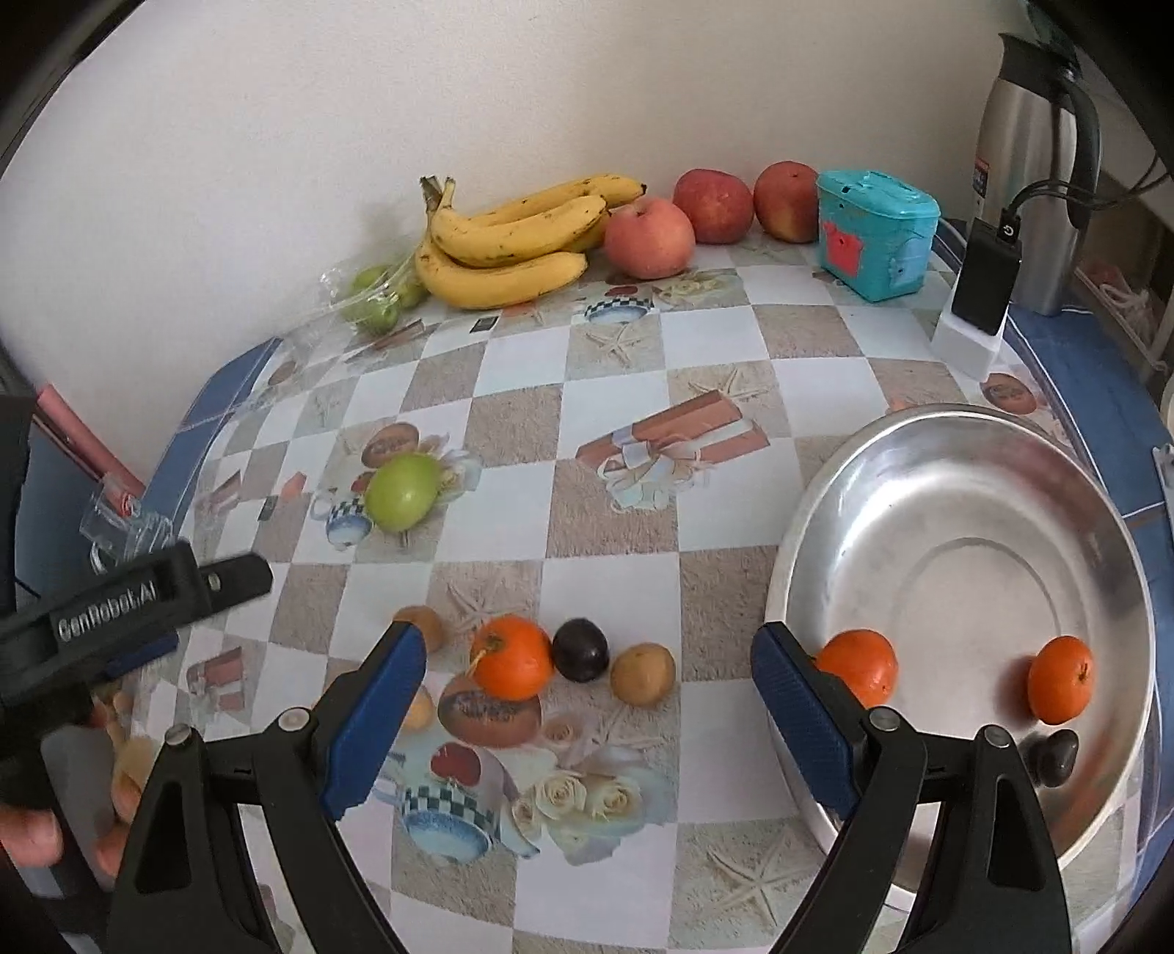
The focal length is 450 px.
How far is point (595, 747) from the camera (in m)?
0.169
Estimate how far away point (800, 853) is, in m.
0.122
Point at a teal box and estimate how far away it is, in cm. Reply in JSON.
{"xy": [877, 231], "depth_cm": 21.2}
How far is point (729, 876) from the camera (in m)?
0.125
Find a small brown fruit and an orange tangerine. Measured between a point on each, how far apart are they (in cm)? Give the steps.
Small brown fruit: at (642, 672), depth ≈ 16.1 cm
Orange tangerine: at (511, 657), depth ≈ 16.9 cm
Offset across the image ≈ 5.1 cm
Depth offset = 16.9 − 16.1 = 0.8 cm
Straight-line distance = √(offset across the image² + depth offset²) = √(5.1² + 0.8²) = 5.2 cm
